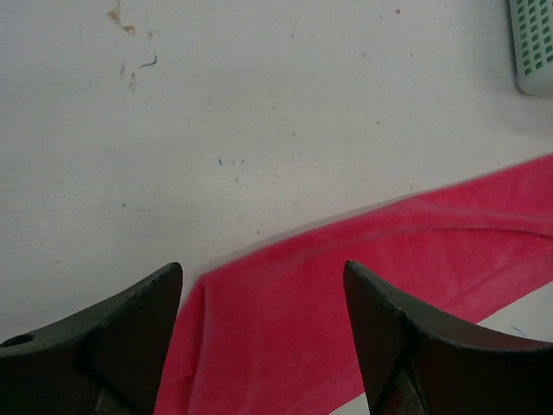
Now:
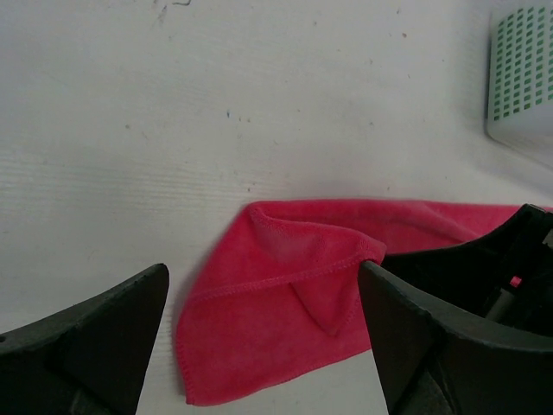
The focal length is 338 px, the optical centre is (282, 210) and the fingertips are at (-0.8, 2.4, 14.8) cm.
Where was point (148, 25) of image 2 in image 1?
[120, 98]
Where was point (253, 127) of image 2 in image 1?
[249, 166]
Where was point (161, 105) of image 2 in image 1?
[151, 173]
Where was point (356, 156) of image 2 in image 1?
[367, 162]
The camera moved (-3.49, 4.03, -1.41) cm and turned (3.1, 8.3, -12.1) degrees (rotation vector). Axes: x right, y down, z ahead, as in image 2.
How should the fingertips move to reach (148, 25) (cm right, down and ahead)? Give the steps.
In image 1: (120, 98)
Lens distortion: small
Corrected for the turn = (120, 98) rotated by (-3.1, -8.3, 12.1) degrees = (87, 72)
Shift in x = 87 - 148 = -61 px
Pixels from centre = 87 - 282 = -195 px
Depth = (focal length * move right - pixels from centre * move ahead) / shift = (338 * (-3.49) - (-195) * (-1.41)) / (-61) = (-1179.62 - 274.95) / (-61) = -1454.57 / (-61) = 23.8 cm
Right of the camera ~ -9.6 cm
Down from the camera ~ -13.1 cm
Offset = (right, down, depth) - fingertips = (-9.6, -13.1, 23.8) - (-0.8, 2.4, 14.8) = (-8.8, -15.5, 9.0) cm
Is that point where the fingertips would close? no
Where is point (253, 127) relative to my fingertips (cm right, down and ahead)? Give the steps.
In image 1: (249, 166)
Lens distortion: small
Corrected for the turn = (249, 166) rotated by (-3.1, -8.3, 12.1) degrees = (208, 172)
Shift in x = 208 - 253 = -45 px
Pixels from centre = 208 - 282 = -74 px
Depth = (focal length * move right - pixels from centre * move ahead) / shift = (338 * (-3.49) - (-74) * (-1.41)) / (-45) = (-1179.62 - 104.34) / (-45) = -1283.96 / (-45) = 28.5 cm
Right of the camera = (x - centre x) * depth / focal length = (253 - 282) * 28.5 / 338 = -2.4 cm
Down from the camera = (y - centre y) * depth / focal length = (127 - 210) * 28.5 / 338 = -7.0 cm
Offset = (right, down, depth) - fingertips = (-2.4, -7.0, 28.5) - (-0.8, 2.4, 14.8) = (-1.6, -9.4, 13.7) cm
Is that point where the fingertips would close? no
